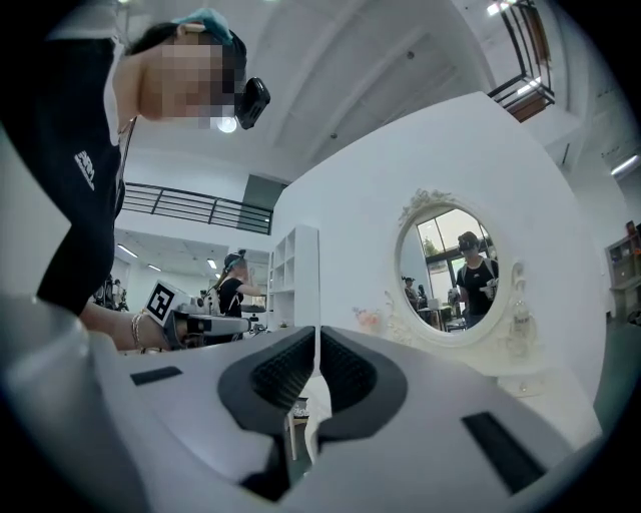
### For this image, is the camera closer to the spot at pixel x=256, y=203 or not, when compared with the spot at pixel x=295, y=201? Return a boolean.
false

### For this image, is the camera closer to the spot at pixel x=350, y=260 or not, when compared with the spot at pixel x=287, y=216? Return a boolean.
true

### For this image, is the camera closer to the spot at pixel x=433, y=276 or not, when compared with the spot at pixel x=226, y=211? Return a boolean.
true

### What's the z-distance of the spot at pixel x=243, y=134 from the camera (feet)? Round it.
It's 11 ft away.

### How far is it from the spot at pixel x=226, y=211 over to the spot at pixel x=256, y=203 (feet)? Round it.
approx 3 ft

